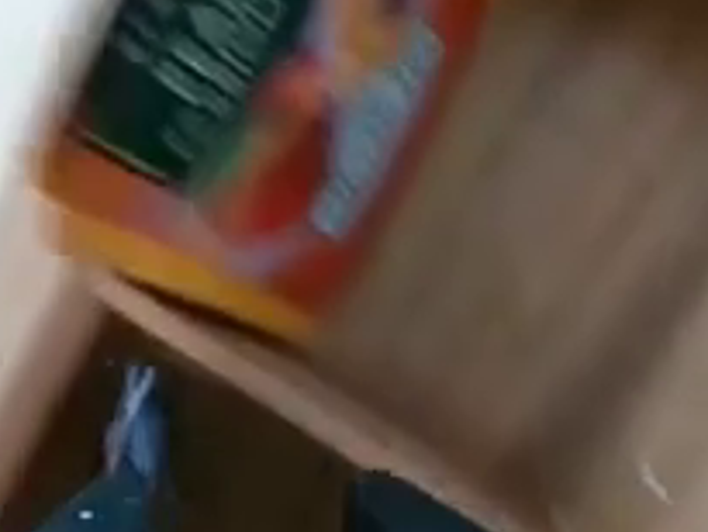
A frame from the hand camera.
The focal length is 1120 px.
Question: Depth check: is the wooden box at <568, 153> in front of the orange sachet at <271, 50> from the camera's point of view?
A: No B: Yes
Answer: A

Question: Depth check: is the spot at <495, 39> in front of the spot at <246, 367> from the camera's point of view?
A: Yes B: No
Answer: B

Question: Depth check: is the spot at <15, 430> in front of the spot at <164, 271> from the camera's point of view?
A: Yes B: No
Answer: B

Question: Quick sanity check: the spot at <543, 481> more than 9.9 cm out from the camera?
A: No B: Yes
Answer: B

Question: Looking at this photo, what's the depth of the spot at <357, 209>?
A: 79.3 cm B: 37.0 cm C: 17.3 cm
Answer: C

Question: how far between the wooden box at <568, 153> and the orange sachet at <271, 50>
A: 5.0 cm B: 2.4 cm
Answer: A

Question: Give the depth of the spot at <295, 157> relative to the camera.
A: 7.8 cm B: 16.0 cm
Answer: B

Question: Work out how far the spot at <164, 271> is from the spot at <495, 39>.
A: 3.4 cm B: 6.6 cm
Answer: B

